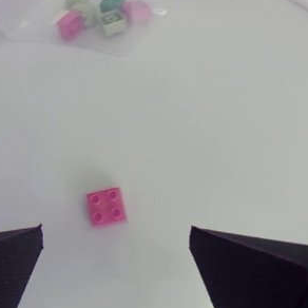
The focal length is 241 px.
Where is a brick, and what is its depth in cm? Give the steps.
Location: (106, 205)
Edges: (89, 210), (123, 203)
Apparent size = √((123 - 89)² + (210 - 203)²) = 35 px
True size ≈ 3.1 cm
Distance = focal length × true size / apparent size = 241 × 3.1 / 35 = 21.3 cm
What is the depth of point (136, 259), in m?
0.21
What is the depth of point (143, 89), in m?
0.27
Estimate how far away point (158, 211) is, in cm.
22.6
